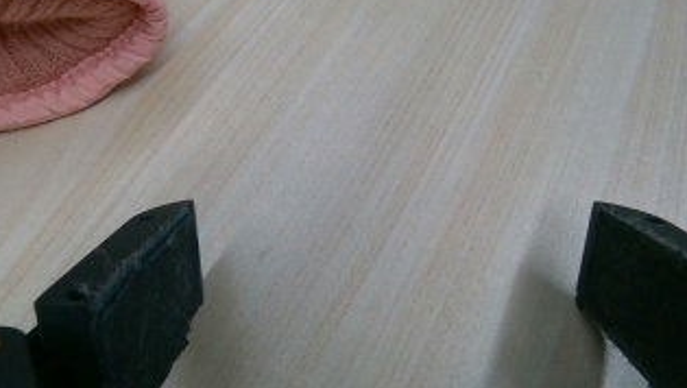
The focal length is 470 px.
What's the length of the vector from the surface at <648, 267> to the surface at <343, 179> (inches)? 2.6 in
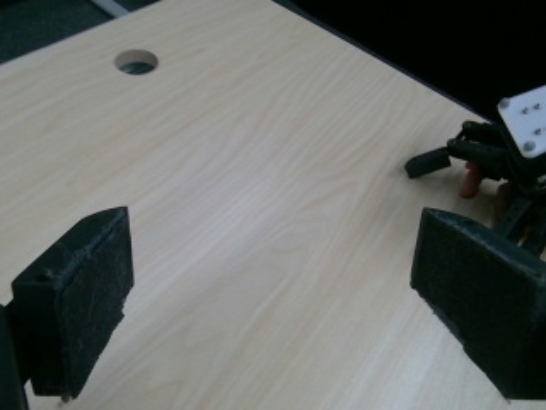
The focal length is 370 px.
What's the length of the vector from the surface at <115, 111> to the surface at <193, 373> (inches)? 10.3 in
